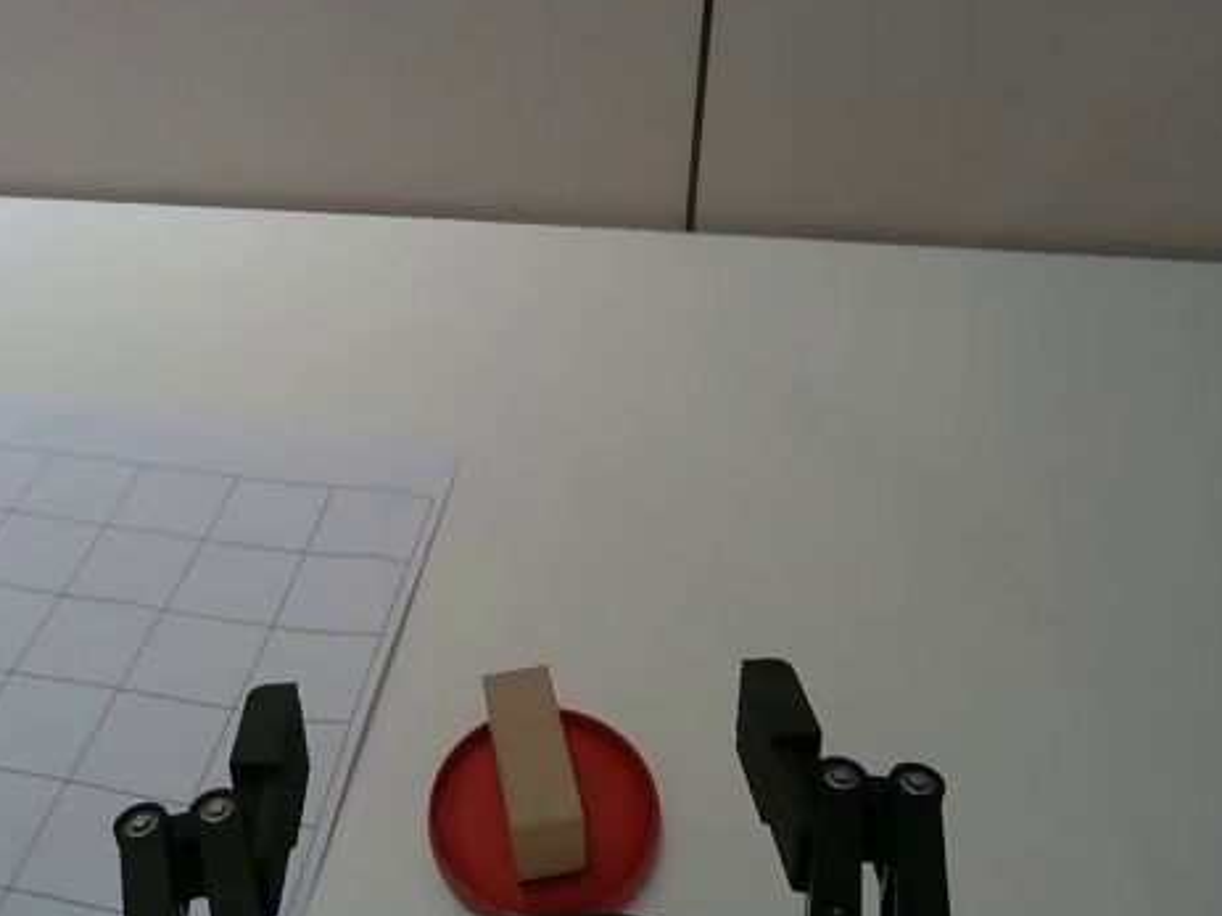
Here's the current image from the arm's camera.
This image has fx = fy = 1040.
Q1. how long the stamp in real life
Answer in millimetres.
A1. Around 53 mm, longest side.

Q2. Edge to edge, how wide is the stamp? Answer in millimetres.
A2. Approximately 19 mm.

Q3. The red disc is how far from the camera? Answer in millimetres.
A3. About 286 mm from the camera.

